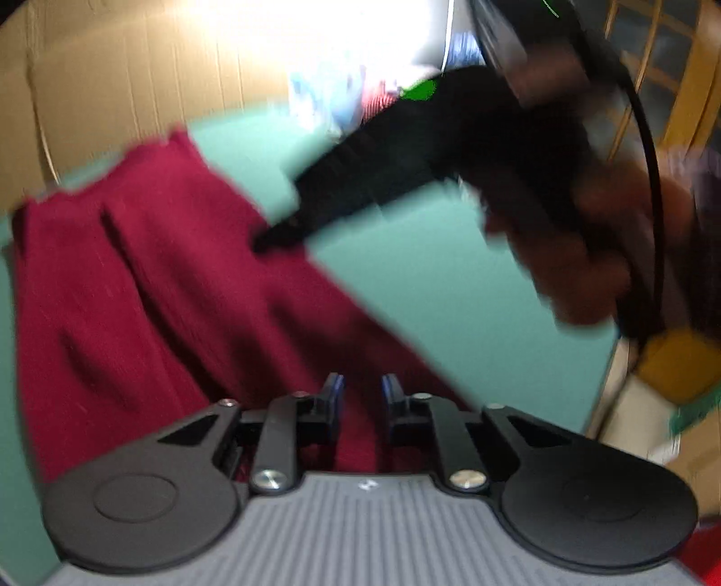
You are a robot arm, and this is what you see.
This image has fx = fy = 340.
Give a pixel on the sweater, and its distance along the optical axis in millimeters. 149,293, 189 mm
